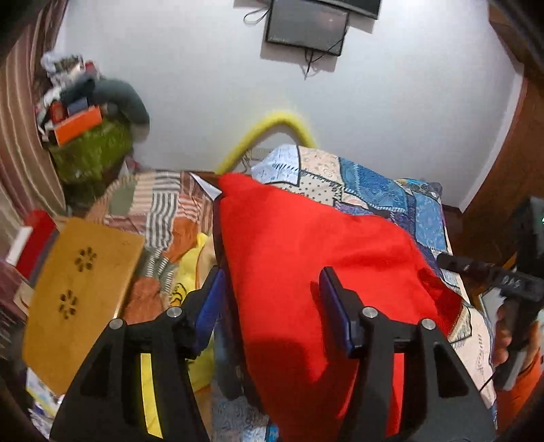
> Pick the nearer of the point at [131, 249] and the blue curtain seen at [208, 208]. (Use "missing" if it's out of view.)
missing
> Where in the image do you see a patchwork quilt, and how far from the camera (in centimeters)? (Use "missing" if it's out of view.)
[374, 183], 58.7 cm
